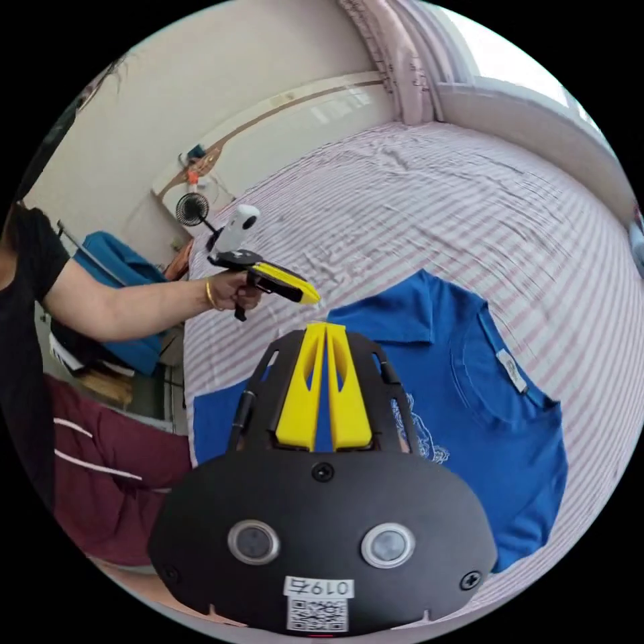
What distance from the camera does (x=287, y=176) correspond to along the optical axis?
3.567 ft

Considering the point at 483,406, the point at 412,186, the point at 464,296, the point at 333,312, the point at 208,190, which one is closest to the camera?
the point at 483,406

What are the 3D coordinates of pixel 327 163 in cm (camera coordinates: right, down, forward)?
(2.9, -105.1, 94.6)

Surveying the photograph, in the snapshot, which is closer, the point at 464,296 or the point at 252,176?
the point at 464,296

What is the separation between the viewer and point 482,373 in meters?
0.23

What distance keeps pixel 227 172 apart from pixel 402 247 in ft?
4.71

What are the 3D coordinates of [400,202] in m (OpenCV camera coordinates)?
(0.249, -0.400, 0.501)

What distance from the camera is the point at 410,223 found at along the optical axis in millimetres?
449

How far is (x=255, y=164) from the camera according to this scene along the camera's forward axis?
1066 mm

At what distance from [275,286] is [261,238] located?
0.61 metres

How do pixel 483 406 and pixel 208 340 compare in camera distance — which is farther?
pixel 208 340

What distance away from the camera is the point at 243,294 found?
295 mm

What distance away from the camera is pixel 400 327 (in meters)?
0.33

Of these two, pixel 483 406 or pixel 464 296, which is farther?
pixel 464 296

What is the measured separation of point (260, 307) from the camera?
1.747 feet

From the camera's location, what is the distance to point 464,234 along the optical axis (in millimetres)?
360

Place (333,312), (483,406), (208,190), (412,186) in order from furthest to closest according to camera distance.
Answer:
(208,190)
(412,186)
(333,312)
(483,406)

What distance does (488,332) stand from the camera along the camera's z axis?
24.9cm

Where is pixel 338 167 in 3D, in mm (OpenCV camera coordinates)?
(87, -904, 845)

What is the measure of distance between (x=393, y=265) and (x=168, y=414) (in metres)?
2.61

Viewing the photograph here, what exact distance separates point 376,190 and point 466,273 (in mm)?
491

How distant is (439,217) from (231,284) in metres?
0.55

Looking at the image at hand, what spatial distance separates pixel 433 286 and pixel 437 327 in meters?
0.09
